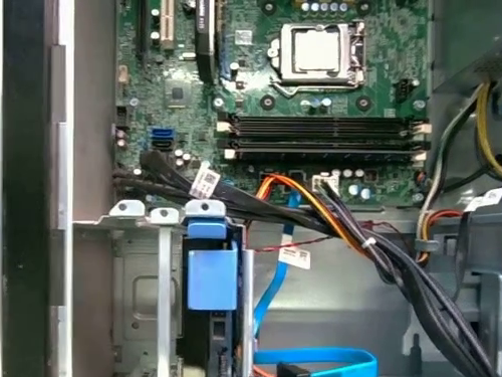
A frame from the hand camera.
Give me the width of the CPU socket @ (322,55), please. 1.8 in
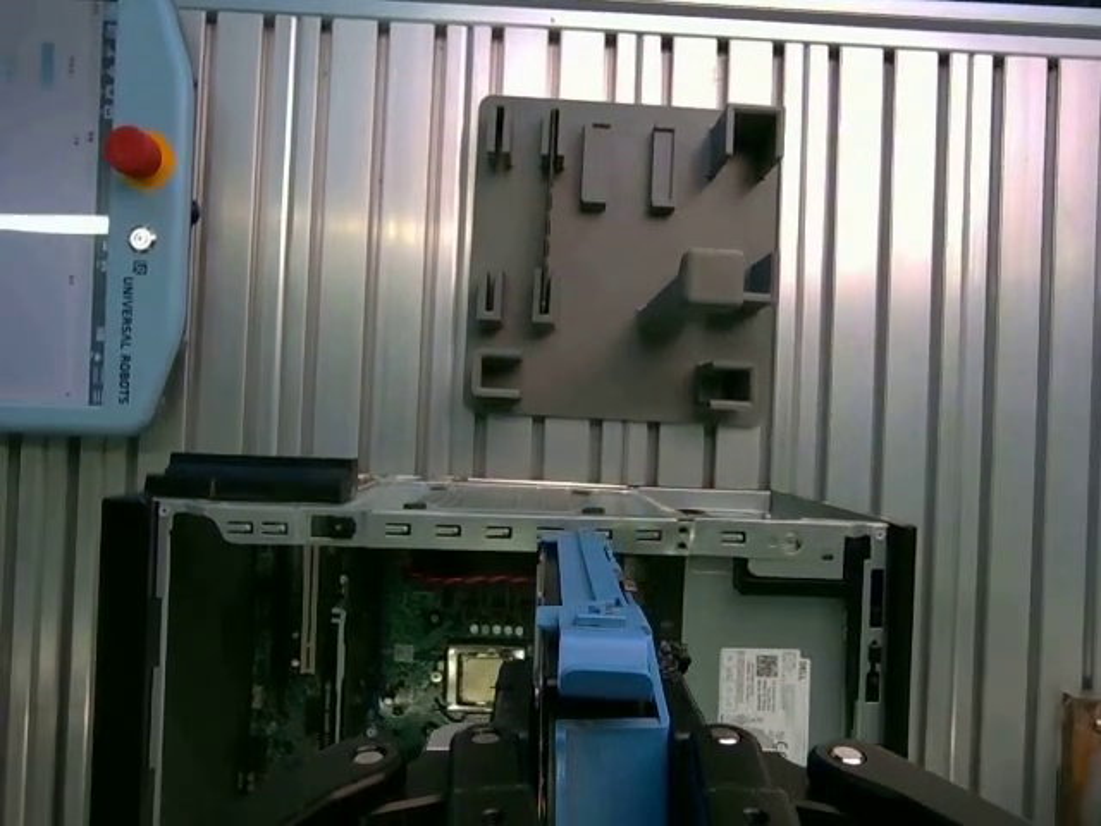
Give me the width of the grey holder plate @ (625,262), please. 7.8 in
